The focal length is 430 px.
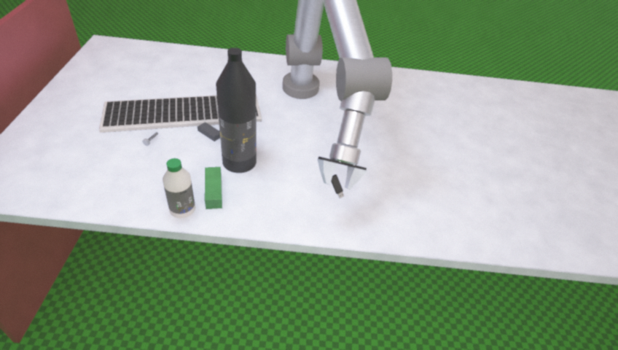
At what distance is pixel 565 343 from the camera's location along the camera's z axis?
5.022 ft

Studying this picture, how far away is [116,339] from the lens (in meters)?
1.413

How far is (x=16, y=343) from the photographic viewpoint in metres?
1.377

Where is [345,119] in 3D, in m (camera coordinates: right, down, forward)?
(0.076, -0.114, 0.885)

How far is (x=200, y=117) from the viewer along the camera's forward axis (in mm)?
1195

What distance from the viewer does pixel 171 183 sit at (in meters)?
0.884

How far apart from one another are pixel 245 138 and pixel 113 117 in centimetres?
42.1

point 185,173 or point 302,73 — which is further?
point 302,73

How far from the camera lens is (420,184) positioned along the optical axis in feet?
3.593

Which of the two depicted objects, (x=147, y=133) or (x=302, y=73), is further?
(x=302, y=73)

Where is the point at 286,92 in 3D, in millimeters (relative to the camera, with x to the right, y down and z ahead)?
(-69, -257, 1327)

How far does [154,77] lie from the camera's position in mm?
1346

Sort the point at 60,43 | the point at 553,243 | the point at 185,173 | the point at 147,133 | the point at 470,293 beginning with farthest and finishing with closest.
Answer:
the point at 470,293
the point at 60,43
the point at 147,133
the point at 553,243
the point at 185,173

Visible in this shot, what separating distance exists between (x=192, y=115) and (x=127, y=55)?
0.434 metres

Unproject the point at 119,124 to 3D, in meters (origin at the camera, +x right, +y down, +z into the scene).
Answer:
(-0.507, -0.136, 1.144)

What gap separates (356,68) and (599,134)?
935 mm

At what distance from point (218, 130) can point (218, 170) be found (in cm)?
17.1

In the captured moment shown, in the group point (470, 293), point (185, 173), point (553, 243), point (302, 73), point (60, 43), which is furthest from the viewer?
point (470, 293)

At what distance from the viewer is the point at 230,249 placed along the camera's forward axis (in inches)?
67.05

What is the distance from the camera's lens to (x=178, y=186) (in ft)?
2.913

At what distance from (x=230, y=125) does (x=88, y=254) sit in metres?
1.033

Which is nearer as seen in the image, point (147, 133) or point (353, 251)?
point (353, 251)

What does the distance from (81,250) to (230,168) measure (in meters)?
0.945
